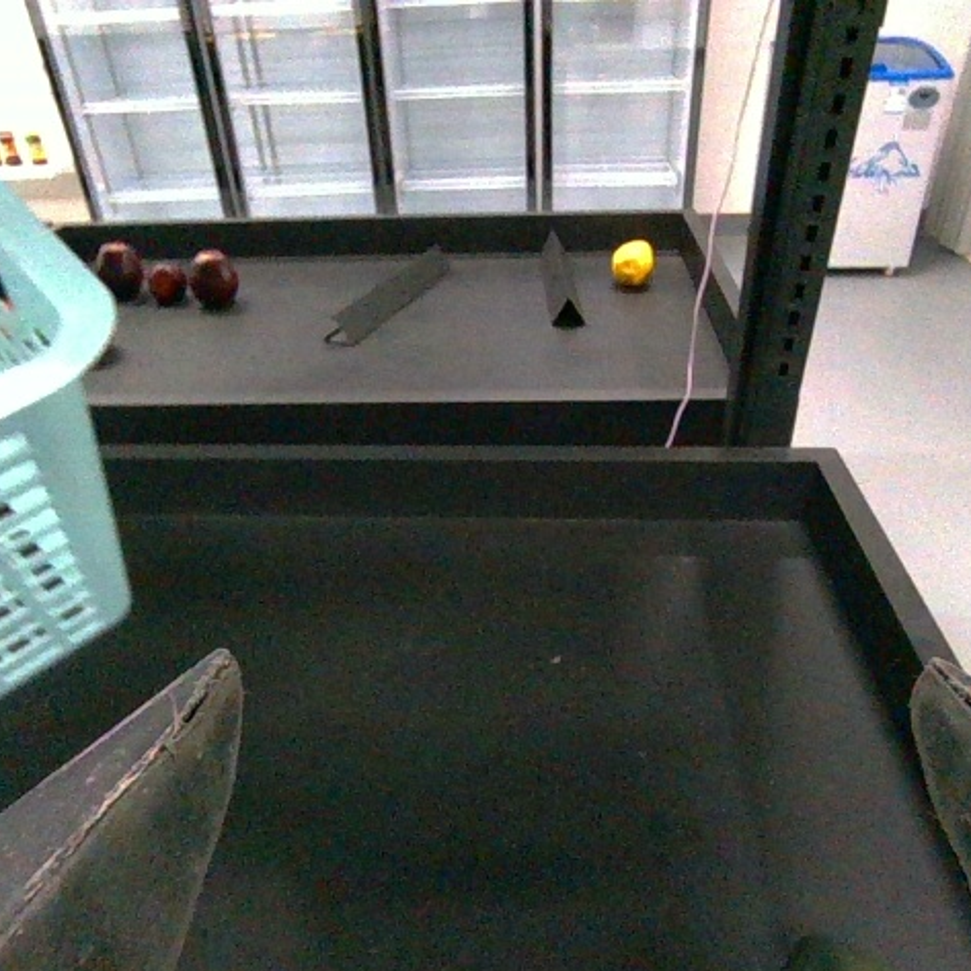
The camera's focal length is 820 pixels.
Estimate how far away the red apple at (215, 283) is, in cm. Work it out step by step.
Real size ~ 9.3 cm
Endpoints: (200, 252), (227, 307)
Size in the image = sqrt((227 - 200)**2 + (307 - 252)**2) = 61 px
Depth = focal length * real size / size in the image = 820 * 9.3 / 61 = 125.0 cm
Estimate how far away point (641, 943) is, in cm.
46.4
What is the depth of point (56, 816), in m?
0.070
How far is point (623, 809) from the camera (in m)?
0.540
